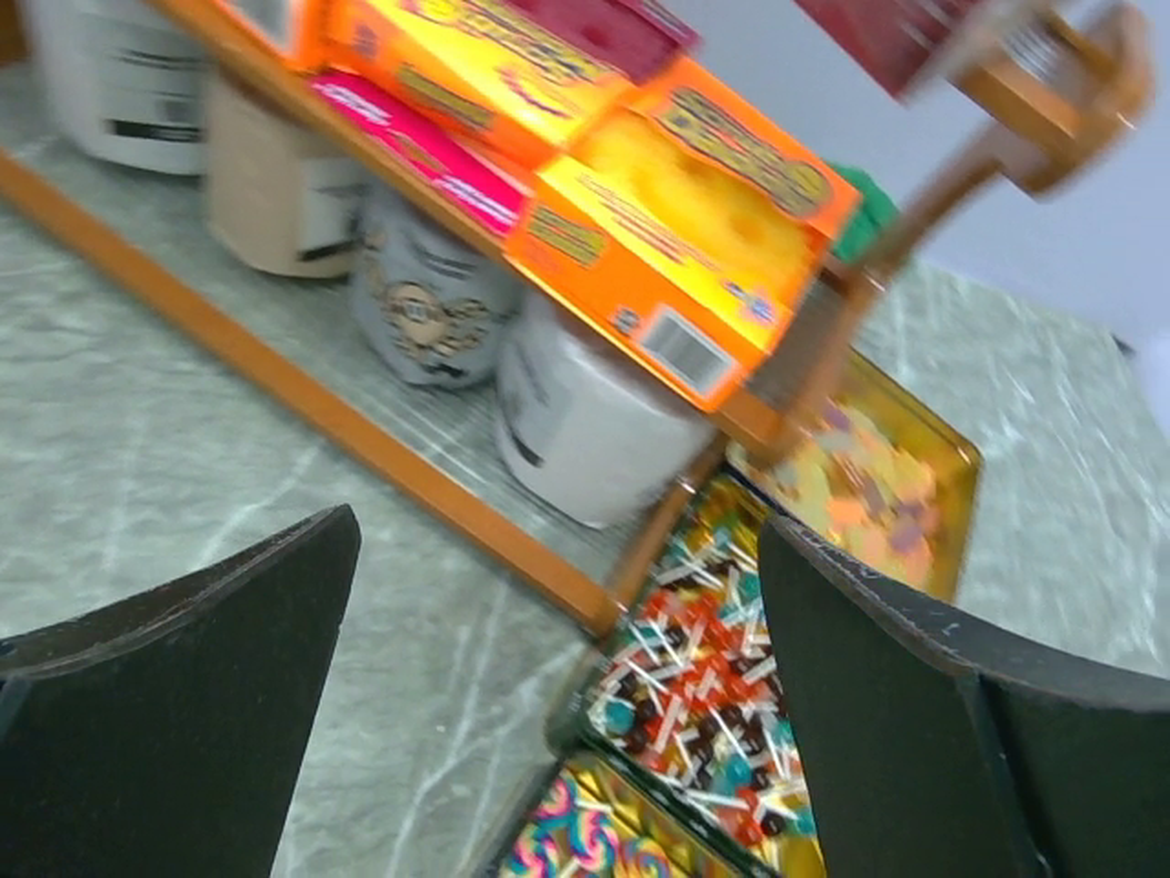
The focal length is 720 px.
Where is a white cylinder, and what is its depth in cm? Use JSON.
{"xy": [595, 438], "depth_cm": 34.0}
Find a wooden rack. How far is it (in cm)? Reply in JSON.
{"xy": [1057, 119], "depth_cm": 21.0}
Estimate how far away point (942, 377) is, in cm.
64.4
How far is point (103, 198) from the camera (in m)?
0.400
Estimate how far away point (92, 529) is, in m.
0.324
